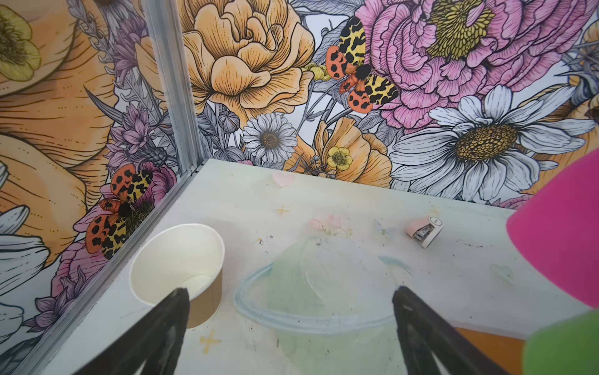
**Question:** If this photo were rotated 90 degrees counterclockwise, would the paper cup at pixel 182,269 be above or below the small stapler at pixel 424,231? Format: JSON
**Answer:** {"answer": "below"}

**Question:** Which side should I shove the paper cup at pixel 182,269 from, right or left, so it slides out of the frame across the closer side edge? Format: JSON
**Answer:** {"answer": "right"}

